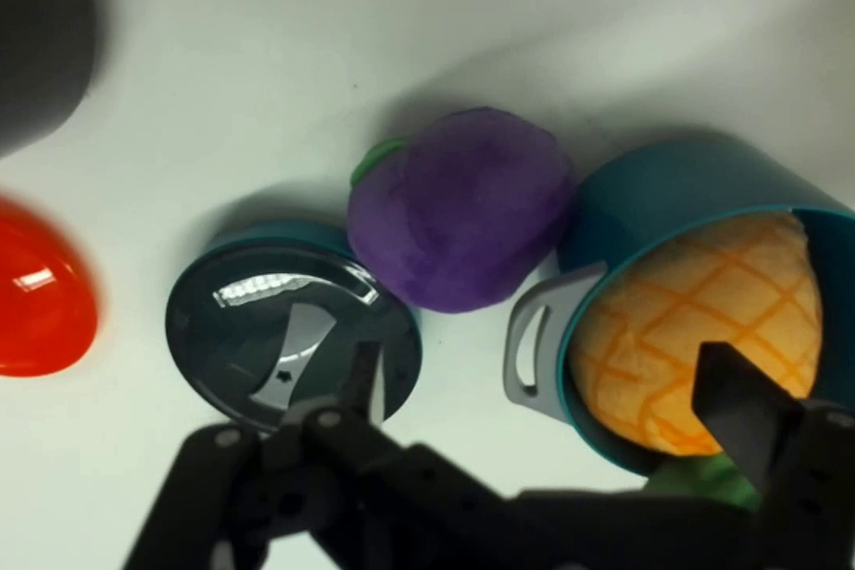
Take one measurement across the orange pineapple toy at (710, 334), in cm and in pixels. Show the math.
True span ≈ 8.1 cm
Opposite edges: (590, 412), (811, 270)
Span in the image = √((811 - 590)² + (412 - 270)²) = 263 px
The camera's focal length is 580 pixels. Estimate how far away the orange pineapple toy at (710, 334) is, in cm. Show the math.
Depth = focal length × true span / span in the image = 580 × 8.1 / 263 = 17.9 cm
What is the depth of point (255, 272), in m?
0.227
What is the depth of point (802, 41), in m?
0.208
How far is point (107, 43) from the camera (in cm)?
21.5
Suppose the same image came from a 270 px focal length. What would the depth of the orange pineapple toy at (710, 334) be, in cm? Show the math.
Depth = focal length × true span / span in the image = 270 × 8.1 / 263 = 8.3 cm
